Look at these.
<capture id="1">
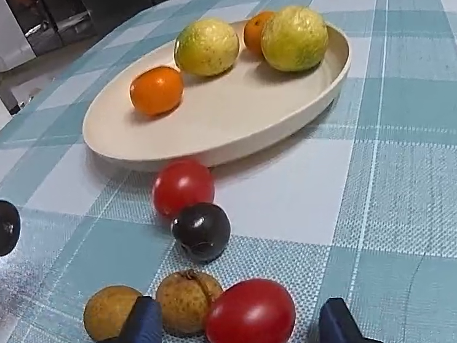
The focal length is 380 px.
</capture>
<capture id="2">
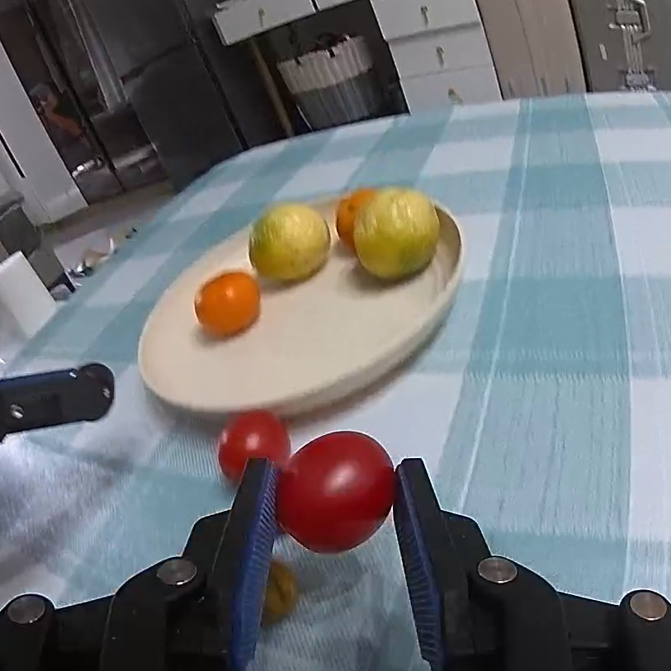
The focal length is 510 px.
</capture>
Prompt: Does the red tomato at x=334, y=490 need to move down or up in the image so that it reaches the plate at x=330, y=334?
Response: up

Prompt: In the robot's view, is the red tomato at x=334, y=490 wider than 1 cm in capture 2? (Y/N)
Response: Y

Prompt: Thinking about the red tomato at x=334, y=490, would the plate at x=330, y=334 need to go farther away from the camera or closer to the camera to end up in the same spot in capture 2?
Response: closer

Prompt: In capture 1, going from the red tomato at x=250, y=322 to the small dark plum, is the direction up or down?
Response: up

